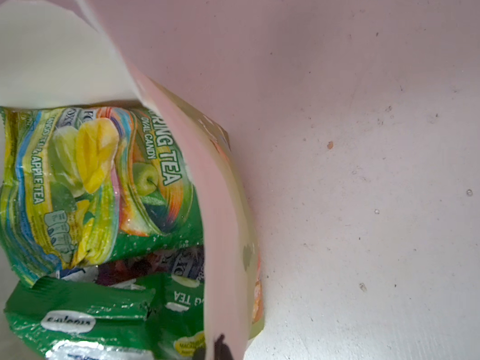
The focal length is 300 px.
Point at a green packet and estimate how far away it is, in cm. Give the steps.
Pixel: (96, 196)
Opposite edges: (70, 107), (107, 261)
Size in pixels = √((107 − 70)² + (261 − 107)²) = 158 px
True size ≈ 10.0 cm
Depth = focal length × true size / size in pixels = 300 × 10.0 / 158 = 19.0 cm
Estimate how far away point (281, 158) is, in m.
0.339
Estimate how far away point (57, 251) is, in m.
0.200
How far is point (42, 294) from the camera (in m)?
0.194
